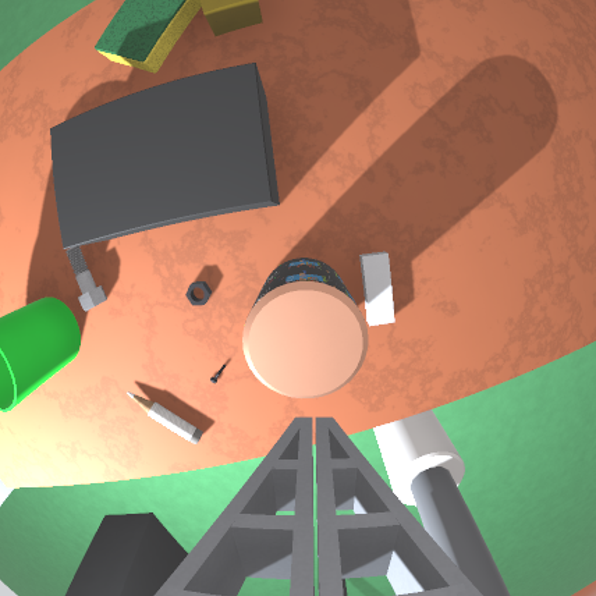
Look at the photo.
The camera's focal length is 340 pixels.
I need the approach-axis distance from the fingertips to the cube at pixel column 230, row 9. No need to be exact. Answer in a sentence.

I'd say 7 in.

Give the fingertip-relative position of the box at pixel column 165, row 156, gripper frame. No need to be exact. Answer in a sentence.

It needs 4 in to the left, 4 in up and 5 in forward.

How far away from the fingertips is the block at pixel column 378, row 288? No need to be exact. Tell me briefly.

8 in in a straight line.

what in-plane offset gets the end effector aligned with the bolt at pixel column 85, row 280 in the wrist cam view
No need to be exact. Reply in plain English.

Needs 8 in to the left and 1 in up to point at the bolt at pixel column 85, row 280.

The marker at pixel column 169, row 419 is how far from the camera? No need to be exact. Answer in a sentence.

I'd say 12 in.

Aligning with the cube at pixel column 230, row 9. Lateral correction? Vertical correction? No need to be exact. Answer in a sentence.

Adjust 3 in to the left and 9 in up.

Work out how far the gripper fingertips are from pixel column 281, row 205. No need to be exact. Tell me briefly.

9 in away.

